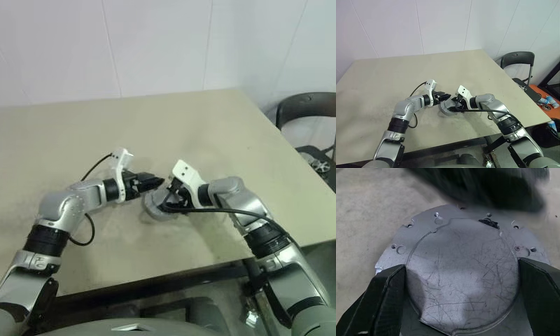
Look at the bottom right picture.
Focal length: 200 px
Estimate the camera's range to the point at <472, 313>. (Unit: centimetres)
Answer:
Close to 9.0 centimetres.
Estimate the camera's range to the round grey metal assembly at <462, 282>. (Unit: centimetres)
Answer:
Close to 9.7 centimetres.
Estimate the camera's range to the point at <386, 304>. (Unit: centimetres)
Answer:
Close to 7.0 centimetres.
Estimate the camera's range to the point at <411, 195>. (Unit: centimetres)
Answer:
Close to 15.5 centimetres.
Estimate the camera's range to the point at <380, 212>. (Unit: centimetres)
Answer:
Close to 14.9 centimetres.
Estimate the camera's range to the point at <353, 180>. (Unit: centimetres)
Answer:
Close to 16.6 centimetres.
